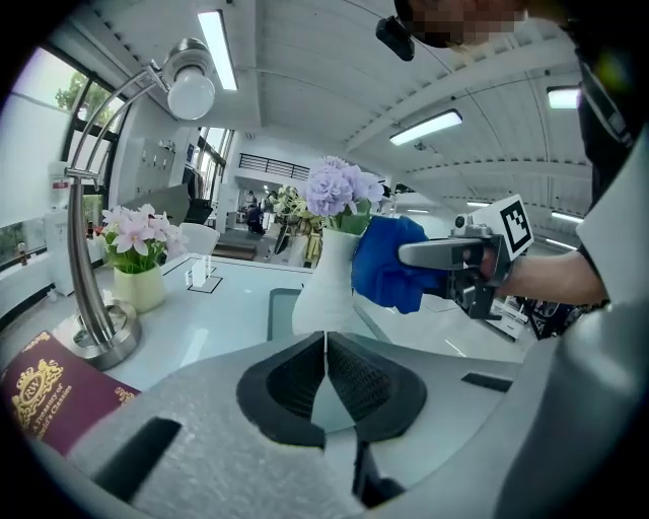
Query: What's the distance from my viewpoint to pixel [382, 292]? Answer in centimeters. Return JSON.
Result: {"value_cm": 17.9}
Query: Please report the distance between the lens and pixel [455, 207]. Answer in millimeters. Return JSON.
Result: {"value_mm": 3904}
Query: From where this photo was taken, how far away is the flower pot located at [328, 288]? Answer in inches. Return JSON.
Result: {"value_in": 8.8}
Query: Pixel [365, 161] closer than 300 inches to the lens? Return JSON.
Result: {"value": true}
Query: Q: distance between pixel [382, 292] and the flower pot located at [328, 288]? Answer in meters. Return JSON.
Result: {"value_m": 0.080}
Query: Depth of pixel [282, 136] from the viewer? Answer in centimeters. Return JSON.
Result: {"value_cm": 263.8}
